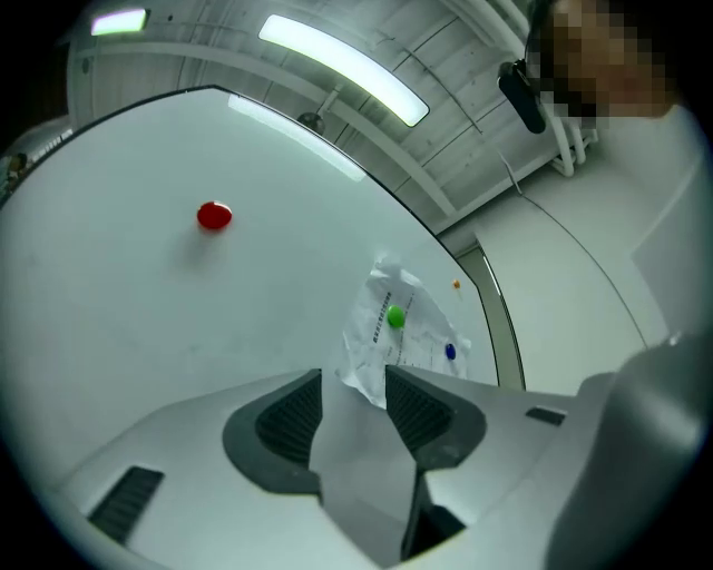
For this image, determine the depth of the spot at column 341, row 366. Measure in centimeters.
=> 13.7
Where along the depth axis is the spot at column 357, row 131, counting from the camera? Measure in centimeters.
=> 107.3
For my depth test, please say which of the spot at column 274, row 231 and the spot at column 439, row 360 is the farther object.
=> spot at column 439, row 360
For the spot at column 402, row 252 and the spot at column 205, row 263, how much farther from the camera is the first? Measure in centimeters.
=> 21.0
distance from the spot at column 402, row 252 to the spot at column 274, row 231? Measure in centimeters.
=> 23.1
